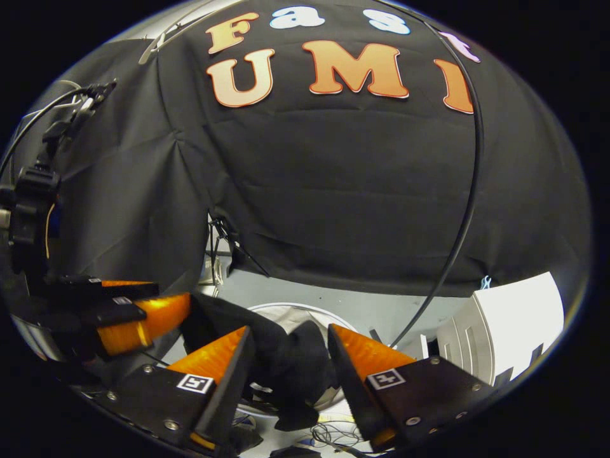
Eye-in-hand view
- Tell me if point <323, 207> is farther away than point <281, 254>. Return a boolean.
- false
- how far away is point <369, 153> from the camera in this shot
No need to be exact.
- Around 65 centimeters.
- How far is point <132, 175> to point <210, 367>? No need to be exact.
- My estimate is 90 centimeters.
- Need to know if point <258, 186> is further from the camera than point <210, 367>. Return a boolean.
- true
- From the viewpoint of this shot, is point <132, 175> under 27 centimeters away? Return a boolean.
- false
- Can you tell how far point <403, 291> is from the camera? No need to be exact.
- The depth is 103 centimeters.
- I need the actual distance from point <258, 186> to point <369, 153>, not the on-screen one. No need to be exact.
- Around 47 centimeters.
- What's the 3D distance point <403, 291> to point <281, 254>? No need to be exact.
- That's roughly 74 centimeters.
